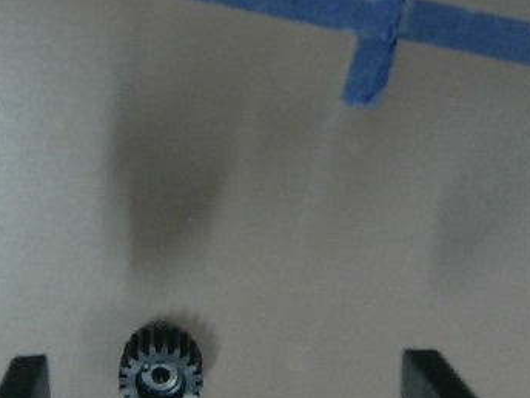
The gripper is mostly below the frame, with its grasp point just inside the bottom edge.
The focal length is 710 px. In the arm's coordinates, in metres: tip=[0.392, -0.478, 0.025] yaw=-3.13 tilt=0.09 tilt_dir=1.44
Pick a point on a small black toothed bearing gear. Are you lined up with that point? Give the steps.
Small black toothed bearing gear: at (161, 367)
Spot straight below the gripper: (217, 324)
Gap right in the image ≈ -0.015 m
Gap up in the image ≈ -0.010 m
Image right, in the arm's axes = (cos(yaw), sin(yaw)) = (cos(-3.13), sin(-3.13)) = (-1.000, -0.012)
Image up, in the arm's axes = (-sin(yaw), cos(yaw)) = (0.012, -1.000)
Move = gap right * image right + gap up * image up = -0.015 * (-1.000, -0.012) + (-0.010) * (0.012, -1.000) = (0.015, 0.010) m
Target = tip + move = (0.392, -0.478) + (0.015, 0.010) = (0.407, -0.468) m
Distance to move = sqrt(0.015^2 + 0.010^2) = 0.018 m
Lined up (within 0.02 m)? 0.018 < 0.02, so yes
